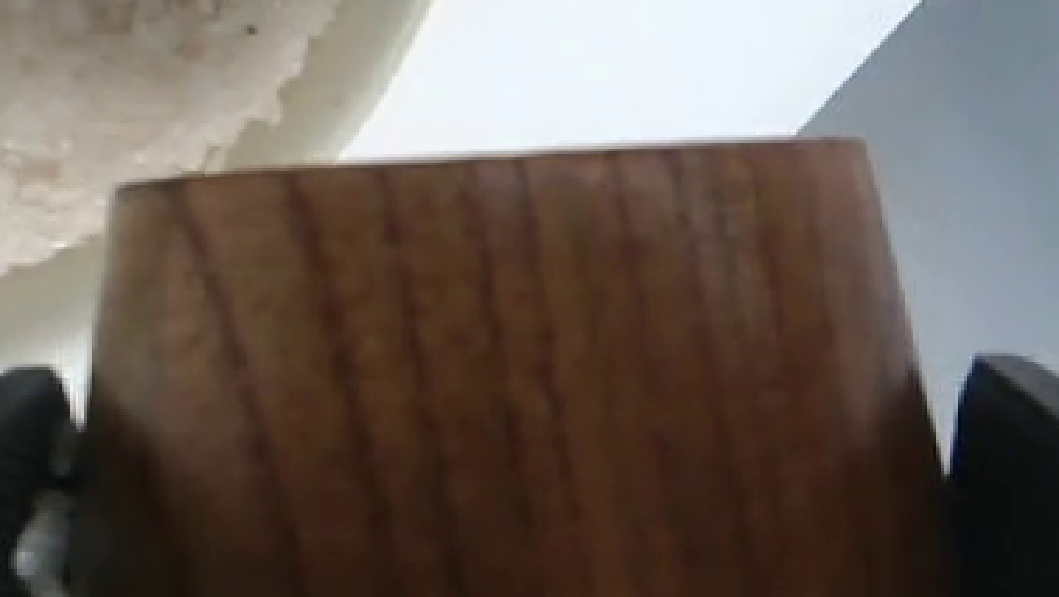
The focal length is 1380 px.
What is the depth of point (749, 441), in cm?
8.9
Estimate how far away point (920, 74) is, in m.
0.591
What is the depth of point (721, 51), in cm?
34.9
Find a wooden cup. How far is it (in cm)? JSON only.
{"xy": [516, 550], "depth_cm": 8.3}
